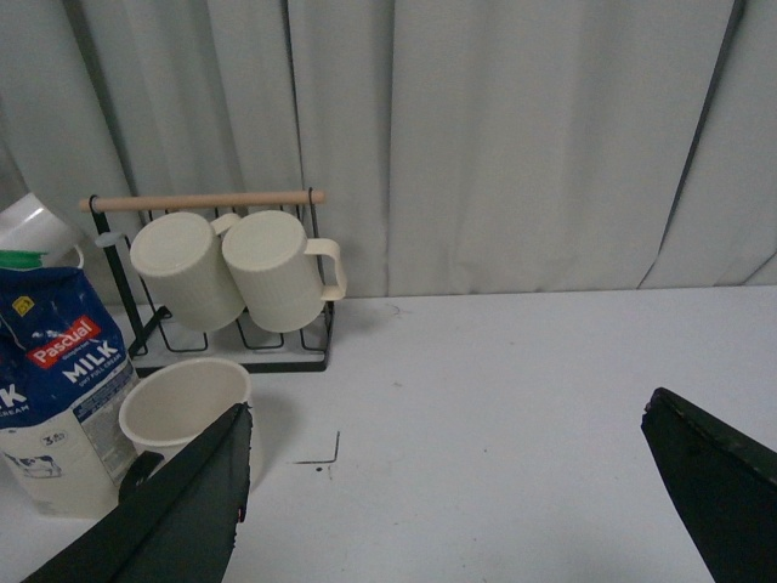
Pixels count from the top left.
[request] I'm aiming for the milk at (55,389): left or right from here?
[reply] left
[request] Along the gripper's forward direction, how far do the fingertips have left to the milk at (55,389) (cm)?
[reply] 16.4
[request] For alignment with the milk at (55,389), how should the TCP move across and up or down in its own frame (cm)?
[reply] 22.6 left, then 13.9 down
